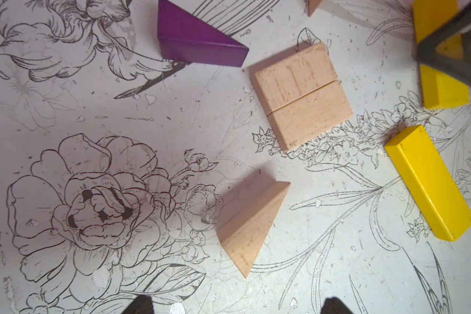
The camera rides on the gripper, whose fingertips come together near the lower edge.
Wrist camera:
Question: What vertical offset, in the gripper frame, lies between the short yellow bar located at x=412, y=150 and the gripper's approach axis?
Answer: 1.0 cm up

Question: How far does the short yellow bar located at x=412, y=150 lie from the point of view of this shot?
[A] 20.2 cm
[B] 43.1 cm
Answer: A

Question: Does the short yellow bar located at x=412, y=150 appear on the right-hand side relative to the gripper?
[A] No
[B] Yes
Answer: B

